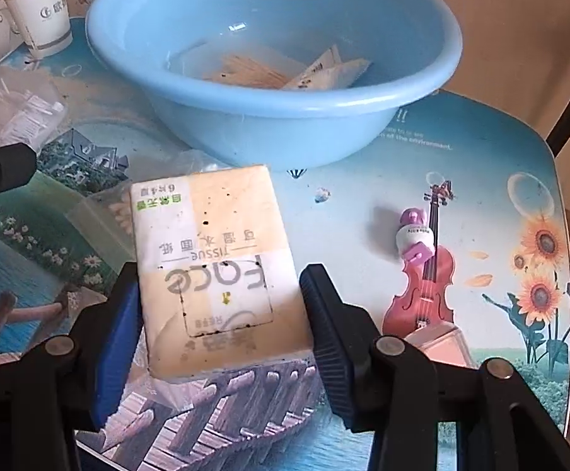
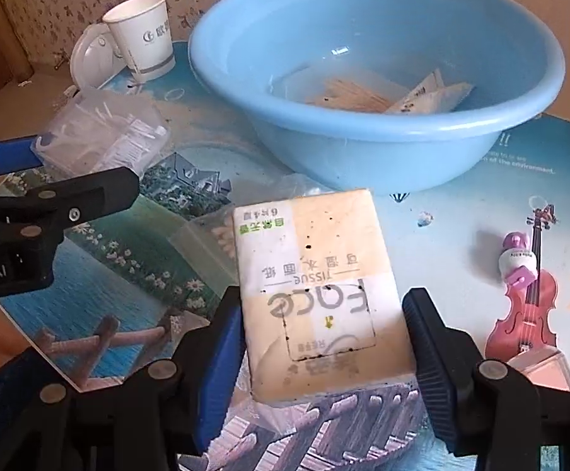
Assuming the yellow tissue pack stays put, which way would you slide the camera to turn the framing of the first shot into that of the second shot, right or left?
Left

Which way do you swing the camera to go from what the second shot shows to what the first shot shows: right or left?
Right

